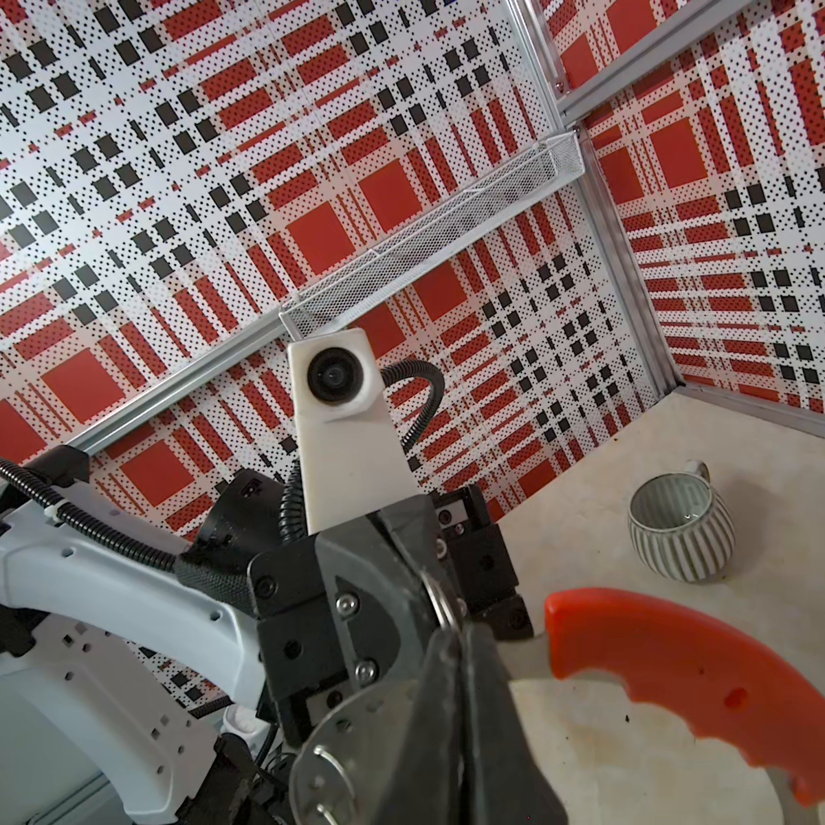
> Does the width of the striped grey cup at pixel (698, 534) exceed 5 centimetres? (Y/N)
Y
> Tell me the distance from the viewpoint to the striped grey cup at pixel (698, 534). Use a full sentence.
The striped grey cup at pixel (698, 534) appears at a camera distance of 45.1 centimetres.
